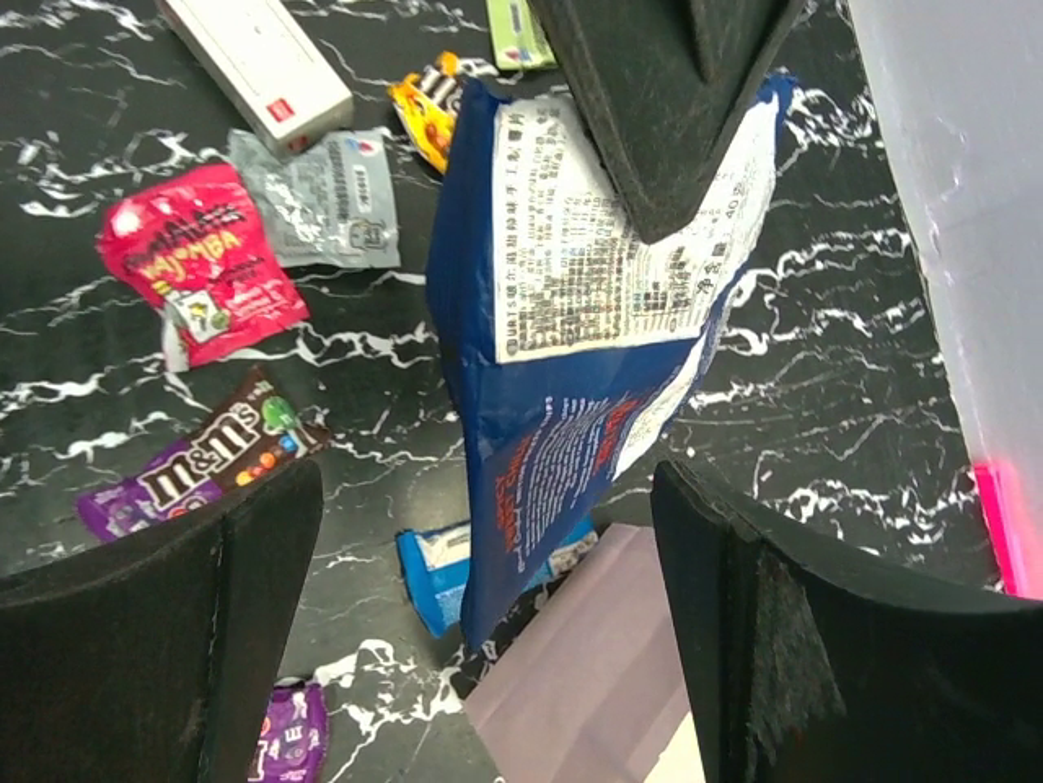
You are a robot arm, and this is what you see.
- width across the red packet at 186,243: 76 millimeters
- the green packet at 519,39 camera distance: 449 millimeters
